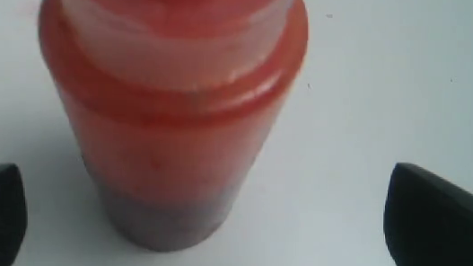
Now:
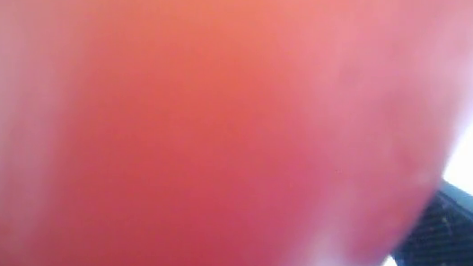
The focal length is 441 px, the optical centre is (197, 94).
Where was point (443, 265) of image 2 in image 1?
on the gripper
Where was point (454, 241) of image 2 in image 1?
on the gripper
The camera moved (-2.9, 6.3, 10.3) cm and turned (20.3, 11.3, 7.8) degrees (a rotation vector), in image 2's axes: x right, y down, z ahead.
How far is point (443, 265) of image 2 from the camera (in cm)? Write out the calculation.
In image 1: it moves with the camera, so can't triangulate
Depth: about 7.5 cm
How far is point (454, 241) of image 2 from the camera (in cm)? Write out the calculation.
In image 1: it moves with the camera, so can't triangulate
Depth: about 7.6 cm
